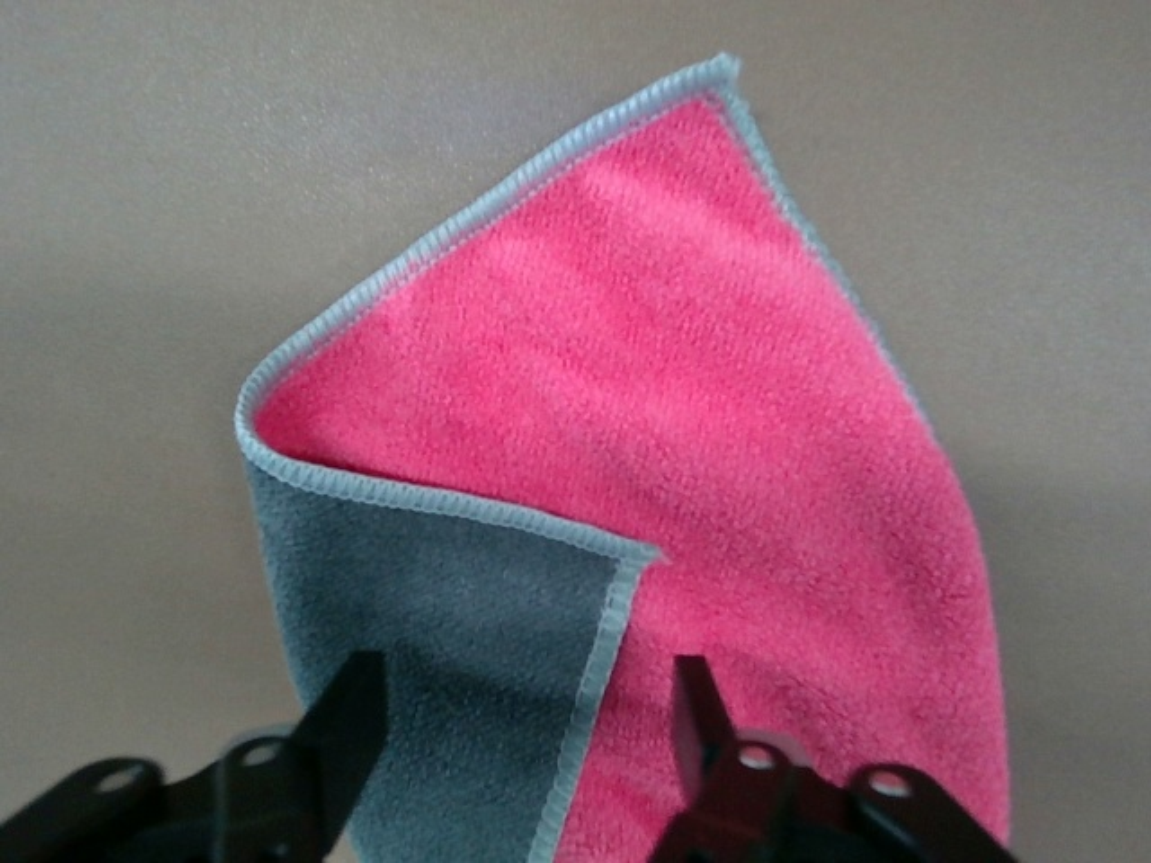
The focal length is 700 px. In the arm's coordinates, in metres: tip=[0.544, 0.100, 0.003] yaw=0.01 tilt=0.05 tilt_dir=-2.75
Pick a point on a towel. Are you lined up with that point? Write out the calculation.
Towel: pixel (608, 435)
Where the gripper would land: (534, 687)
Error right in the image ≈ 0.018 m
Error up in the image ≈ 0.060 m
Image right, in the arm's axes = (cos(yaw), sin(yaw)) = (cos(0.01), sin(0.01)) = (1.000, 0.010)
Image up, in the arm's axes = (-sin(yaw), cos(yaw)) = (-0.010, 1.000)
Move = error right * image right + error up * image up = 0.018 * (1.000, 0.010) + 0.060 * (-0.010, 1.000) = (0.017, 0.060) m
Target = tip + move = (0.544, 0.100) + (0.017, 0.060) = (0.561, 0.160) m
Distance to move = sqrt(0.017^2 + 0.060^2) = 0.062 m
Lined up (within 0.02 m)? 0.062 >= 0.02, so no
